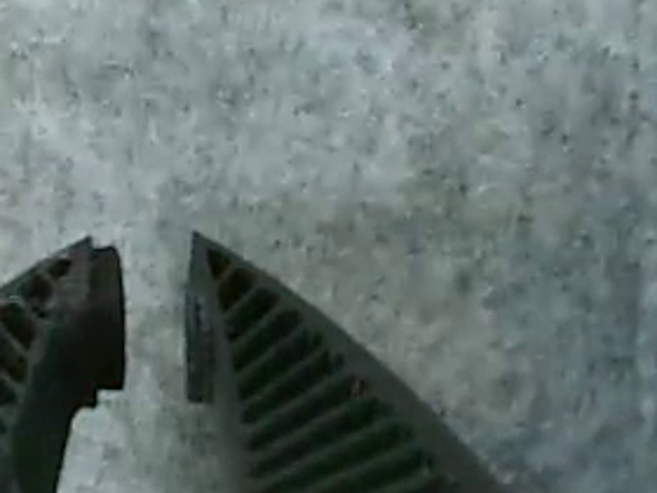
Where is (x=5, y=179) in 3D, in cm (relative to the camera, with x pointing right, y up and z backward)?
(-4.2, 0.9, -13.6)

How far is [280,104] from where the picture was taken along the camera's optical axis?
0.458 ft

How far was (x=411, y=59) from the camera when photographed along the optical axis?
0.464 feet

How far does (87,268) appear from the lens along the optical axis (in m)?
0.12

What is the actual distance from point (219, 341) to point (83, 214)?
3.2 centimetres

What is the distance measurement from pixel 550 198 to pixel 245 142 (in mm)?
40

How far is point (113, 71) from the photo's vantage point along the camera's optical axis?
13.7 centimetres

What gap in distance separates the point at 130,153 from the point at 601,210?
61 mm

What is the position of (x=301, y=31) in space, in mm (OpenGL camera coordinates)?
(-3, 28, -140)

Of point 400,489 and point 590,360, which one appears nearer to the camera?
point 400,489

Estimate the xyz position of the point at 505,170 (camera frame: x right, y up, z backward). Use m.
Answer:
(0.022, 0.010, -0.143)

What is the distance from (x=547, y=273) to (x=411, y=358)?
0.02 m

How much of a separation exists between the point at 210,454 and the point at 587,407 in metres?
0.05

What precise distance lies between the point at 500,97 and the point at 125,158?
0.05 metres

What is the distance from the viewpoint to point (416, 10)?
0.463 ft

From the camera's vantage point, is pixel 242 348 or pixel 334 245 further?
pixel 334 245

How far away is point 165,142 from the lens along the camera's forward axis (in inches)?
5.44

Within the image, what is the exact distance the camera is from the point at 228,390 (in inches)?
4.32

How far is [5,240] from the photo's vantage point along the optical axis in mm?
136

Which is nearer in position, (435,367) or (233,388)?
(233,388)

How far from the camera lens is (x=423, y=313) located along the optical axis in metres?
0.14
